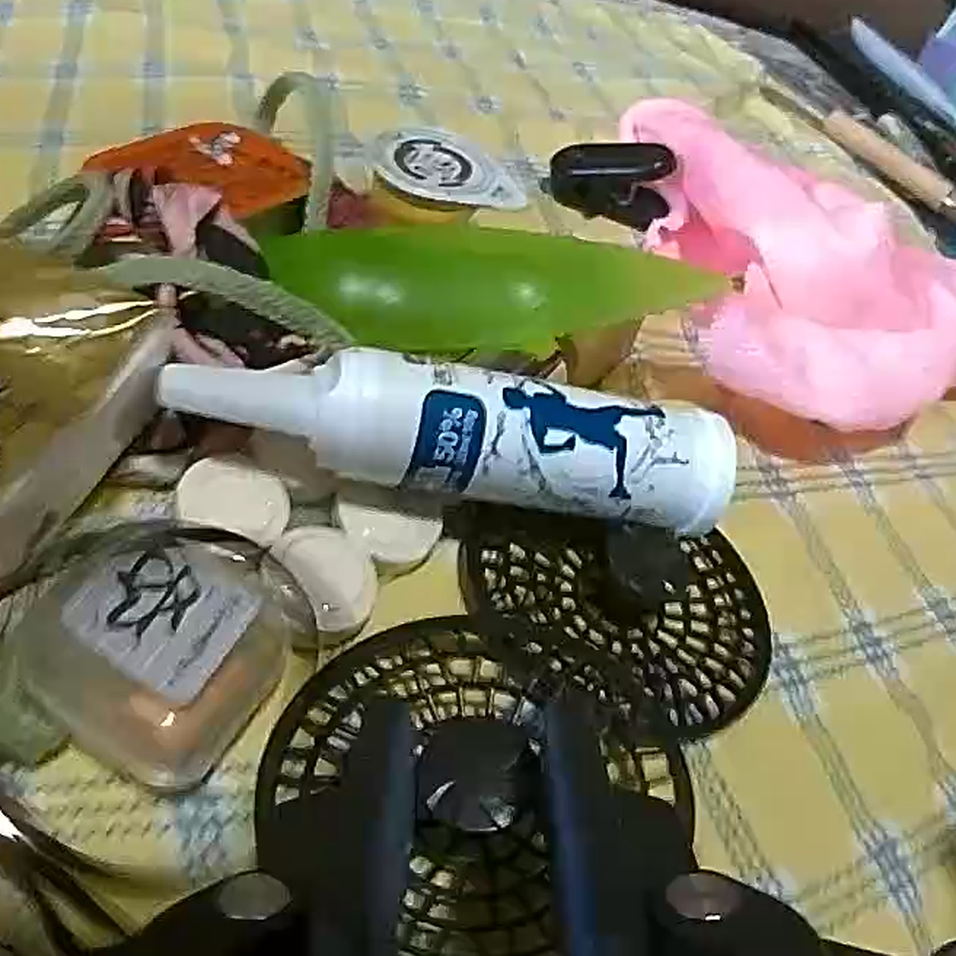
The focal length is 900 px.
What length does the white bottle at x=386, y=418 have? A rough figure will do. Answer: Looks like 11 cm.
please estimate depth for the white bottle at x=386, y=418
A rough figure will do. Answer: 15 cm.
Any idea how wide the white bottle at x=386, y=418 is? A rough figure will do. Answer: Close to 2 cm.
